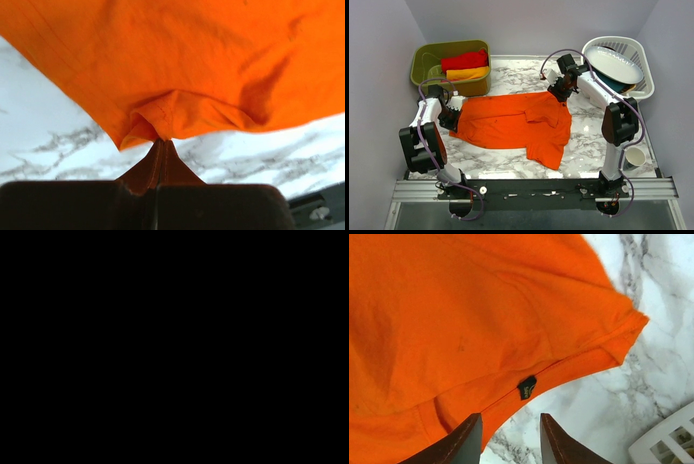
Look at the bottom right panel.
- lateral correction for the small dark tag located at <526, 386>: right by 1.1 centimetres
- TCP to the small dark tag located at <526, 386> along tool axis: 6.3 centimetres
